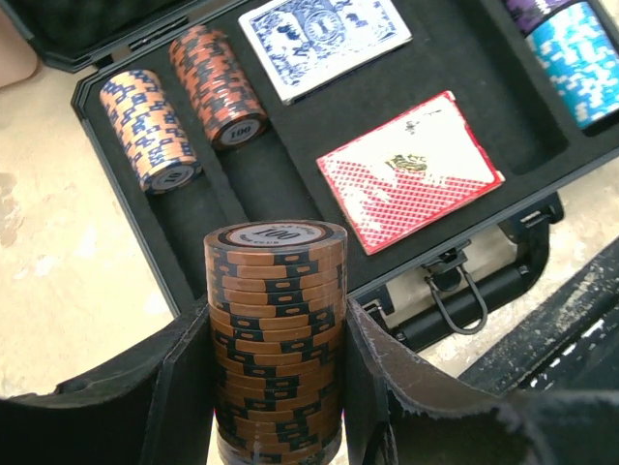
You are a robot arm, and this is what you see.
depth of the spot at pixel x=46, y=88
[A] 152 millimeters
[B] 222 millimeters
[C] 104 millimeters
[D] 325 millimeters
[D]
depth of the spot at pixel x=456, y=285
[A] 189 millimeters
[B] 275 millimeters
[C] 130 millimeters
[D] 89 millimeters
[B]
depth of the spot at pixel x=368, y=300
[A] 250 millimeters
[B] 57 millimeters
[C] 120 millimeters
[A]
